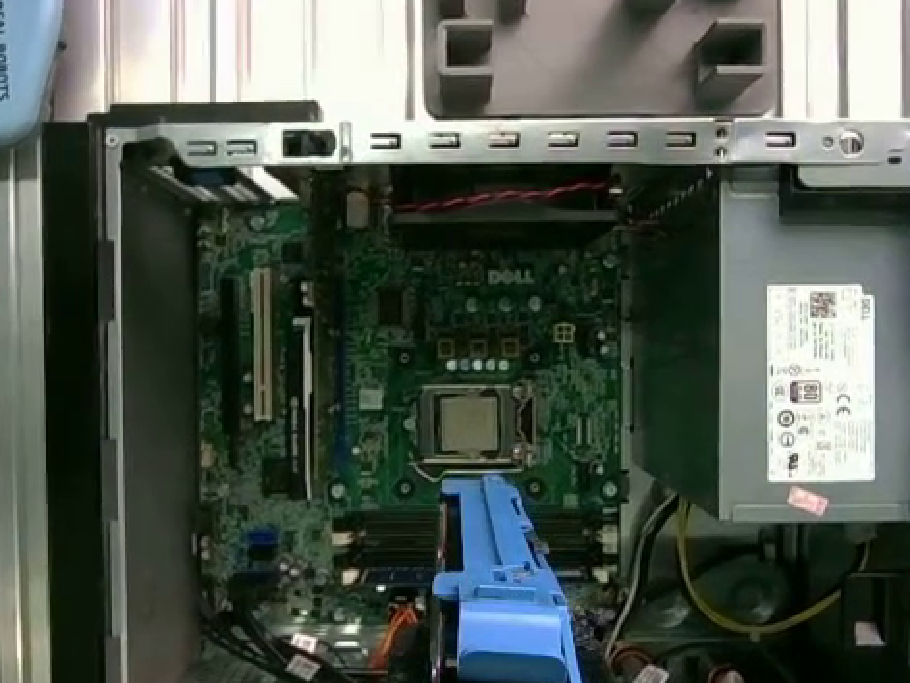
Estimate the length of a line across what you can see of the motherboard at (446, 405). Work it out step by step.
Physical size ≈ 24.4 cm
Opposite edges: (200, 407), (622, 404)
Apparent size = √((622 − 200)² + (407 − 404)²) = 422 px
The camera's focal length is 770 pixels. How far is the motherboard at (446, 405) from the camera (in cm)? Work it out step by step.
Depth = focal length × physical size ÷ apparent size = 770 × 24.4 ÷ 422 = 44.5 cm
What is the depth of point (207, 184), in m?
0.316
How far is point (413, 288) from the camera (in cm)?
43.9
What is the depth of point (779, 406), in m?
0.298
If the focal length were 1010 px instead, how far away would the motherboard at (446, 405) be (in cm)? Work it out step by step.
Depth = focal length × physical size ÷ apparent size = 1010 × 24.4 ÷ 422 = 58.4 cm
